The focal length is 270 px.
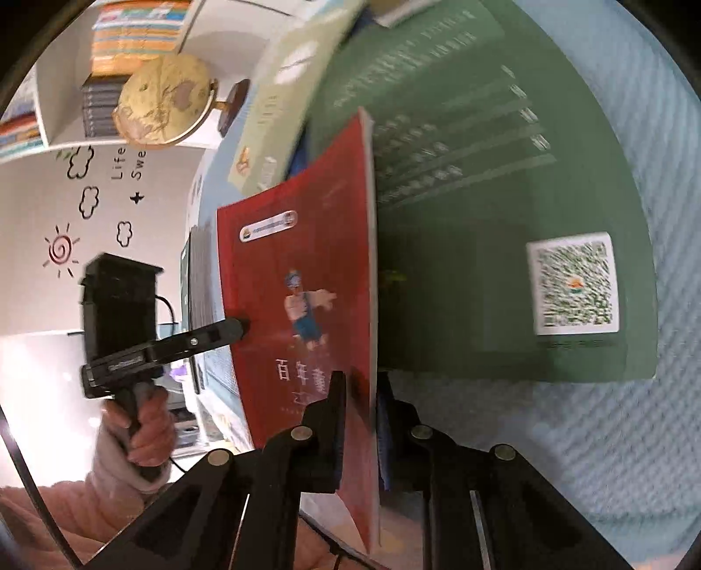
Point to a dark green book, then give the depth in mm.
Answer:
(482, 219), 86 mm

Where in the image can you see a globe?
(164, 101)

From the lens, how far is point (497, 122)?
0.073 meters

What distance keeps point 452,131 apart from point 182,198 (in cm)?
182.6

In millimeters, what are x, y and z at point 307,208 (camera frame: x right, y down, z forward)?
(-28, -63, 163)

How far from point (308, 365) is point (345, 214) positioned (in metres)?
0.102

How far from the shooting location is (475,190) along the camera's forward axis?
0.284ft

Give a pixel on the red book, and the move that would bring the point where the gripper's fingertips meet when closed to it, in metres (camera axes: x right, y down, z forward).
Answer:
(298, 262), offset (-0.037, -0.066, 0.048)

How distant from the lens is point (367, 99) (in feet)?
0.394

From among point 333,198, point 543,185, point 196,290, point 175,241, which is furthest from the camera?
point 175,241

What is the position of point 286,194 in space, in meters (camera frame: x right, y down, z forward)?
(-0.046, -0.080, 0.176)

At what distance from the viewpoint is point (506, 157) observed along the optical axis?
0.245ft

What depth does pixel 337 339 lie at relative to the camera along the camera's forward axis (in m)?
0.153

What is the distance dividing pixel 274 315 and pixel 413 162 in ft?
0.494

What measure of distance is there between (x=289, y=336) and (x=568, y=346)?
0.574ft

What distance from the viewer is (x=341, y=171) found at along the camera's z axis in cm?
13.5

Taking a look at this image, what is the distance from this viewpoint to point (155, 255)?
130.3cm

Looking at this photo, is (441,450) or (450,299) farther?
(450,299)

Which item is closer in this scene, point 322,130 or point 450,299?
point 450,299

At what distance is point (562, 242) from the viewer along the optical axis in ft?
0.214
